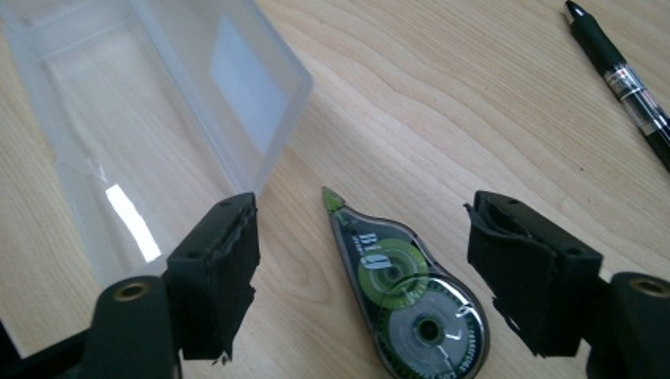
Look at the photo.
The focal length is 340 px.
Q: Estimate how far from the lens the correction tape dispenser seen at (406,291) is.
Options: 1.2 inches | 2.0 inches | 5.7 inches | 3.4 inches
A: 5.7 inches
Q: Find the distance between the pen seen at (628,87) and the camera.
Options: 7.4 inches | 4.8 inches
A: 7.4 inches
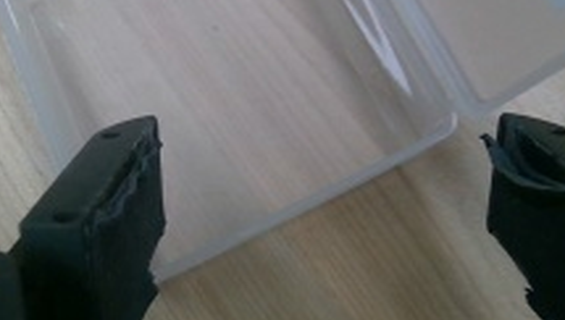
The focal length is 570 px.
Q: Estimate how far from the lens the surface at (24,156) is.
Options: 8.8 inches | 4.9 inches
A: 4.9 inches
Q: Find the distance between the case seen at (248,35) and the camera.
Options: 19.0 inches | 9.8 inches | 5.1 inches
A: 5.1 inches
